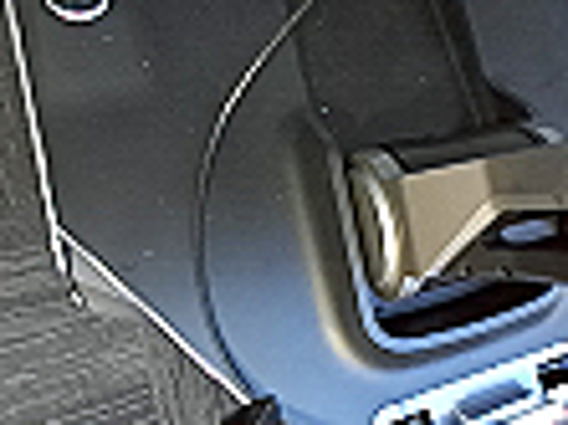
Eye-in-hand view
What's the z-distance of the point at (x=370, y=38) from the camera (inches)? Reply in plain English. The z-distance from the camera to the point at (x=370, y=38) is 19.2 in.
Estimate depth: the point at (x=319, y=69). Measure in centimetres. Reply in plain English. Along the camera's viewing axis, the point at (x=319, y=69) is 46.9 cm out.
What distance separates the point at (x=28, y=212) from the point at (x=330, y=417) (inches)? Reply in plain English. Measured in 3D, the distance from the point at (x=28, y=212) to the point at (x=330, y=417) is 18.9 in.
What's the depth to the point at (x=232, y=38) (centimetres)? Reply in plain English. Looking through the camera, the point at (x=232, y=38) is about 42.4 cm away.
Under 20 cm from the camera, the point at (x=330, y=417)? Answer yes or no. No.
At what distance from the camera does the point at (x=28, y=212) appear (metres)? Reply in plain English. The distance between the lens and the point at (x=28, y=212) is 0.636 m.
